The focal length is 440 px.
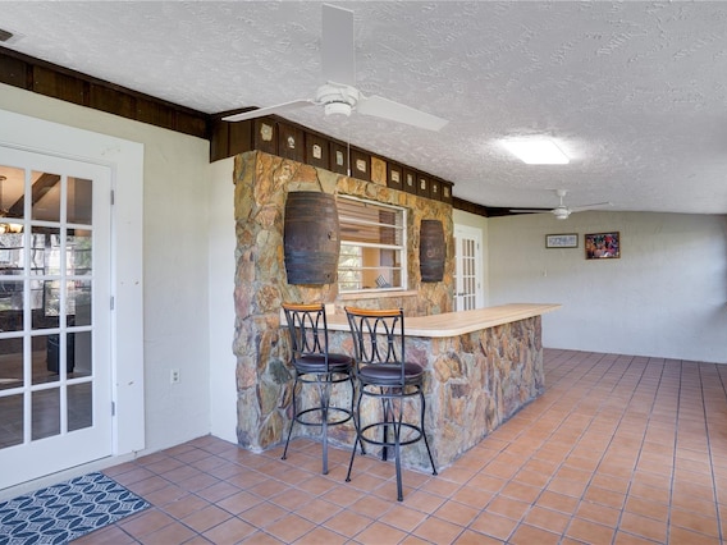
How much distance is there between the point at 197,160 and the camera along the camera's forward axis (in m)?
3.47

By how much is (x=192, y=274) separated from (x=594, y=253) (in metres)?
6.10

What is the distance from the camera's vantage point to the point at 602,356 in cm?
654

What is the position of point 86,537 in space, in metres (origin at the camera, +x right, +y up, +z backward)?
(-1.33, -1.27, -2.15)

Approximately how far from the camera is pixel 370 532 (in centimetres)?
212

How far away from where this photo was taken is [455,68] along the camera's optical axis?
2.28m

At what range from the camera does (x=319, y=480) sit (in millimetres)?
2718

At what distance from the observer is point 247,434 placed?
3.21 m

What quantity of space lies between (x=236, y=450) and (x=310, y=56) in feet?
8.67

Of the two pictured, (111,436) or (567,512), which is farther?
(111,436)

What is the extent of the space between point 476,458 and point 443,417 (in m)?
0.43

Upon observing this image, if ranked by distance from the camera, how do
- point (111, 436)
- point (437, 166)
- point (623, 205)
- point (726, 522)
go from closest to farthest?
point (726, 522) < point (111, 436) < point (437, 166) < point (623, 205)

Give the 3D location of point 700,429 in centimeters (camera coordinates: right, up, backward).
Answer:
(268, -125, -342)

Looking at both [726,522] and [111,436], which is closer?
[726,522]

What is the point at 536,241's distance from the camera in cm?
746

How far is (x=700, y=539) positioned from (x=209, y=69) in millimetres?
3448

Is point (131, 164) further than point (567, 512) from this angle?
Yes

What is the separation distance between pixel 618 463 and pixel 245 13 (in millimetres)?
3345

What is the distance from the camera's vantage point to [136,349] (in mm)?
3061

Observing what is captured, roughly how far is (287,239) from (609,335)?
5.74m

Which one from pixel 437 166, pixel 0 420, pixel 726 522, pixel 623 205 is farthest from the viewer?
pixel 623 205

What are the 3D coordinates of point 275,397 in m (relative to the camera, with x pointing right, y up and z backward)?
(-0.65, -0.93, -3.31)

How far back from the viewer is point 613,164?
3.81m
